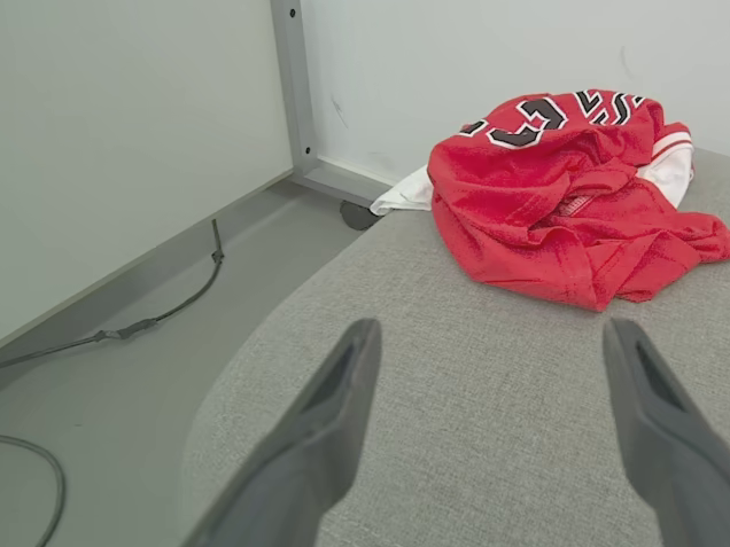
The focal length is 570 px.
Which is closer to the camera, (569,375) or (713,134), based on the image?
(569,375)

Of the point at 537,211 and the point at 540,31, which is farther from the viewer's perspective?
the point at 540,31

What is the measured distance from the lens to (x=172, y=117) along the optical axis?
32.16 inches

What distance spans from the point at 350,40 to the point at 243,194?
0.970 feet

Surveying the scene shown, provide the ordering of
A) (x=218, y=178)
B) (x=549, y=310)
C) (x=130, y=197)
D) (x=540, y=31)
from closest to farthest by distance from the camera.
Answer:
(x=549, y=310), (x=540, y=31), (x=130, y=197), (x=218, y=178)

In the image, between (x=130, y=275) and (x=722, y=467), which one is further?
(x=130, y=275)

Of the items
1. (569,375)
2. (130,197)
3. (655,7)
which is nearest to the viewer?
(569,375)

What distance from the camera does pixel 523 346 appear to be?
0.307 m

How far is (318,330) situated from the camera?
0.350 meters

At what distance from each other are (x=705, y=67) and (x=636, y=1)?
0.366ft

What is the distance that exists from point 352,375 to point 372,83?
859mm

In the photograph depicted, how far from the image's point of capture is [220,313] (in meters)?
0.876

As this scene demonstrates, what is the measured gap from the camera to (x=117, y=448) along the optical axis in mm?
702

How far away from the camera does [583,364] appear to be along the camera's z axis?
292 millimetres

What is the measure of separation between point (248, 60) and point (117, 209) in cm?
27.7

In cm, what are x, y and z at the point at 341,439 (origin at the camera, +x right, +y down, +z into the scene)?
(-0.3, 2.6, 8.9)

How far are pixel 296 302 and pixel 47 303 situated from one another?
0.534 meters

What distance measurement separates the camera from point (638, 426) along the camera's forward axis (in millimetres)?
76

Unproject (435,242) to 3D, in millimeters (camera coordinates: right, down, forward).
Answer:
(49, -21, 392)

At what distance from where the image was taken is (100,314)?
89.3 cm

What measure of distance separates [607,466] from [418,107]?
2.336 ft

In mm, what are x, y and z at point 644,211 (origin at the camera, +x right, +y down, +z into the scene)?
(194, -44, 368)

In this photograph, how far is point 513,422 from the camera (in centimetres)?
27.6
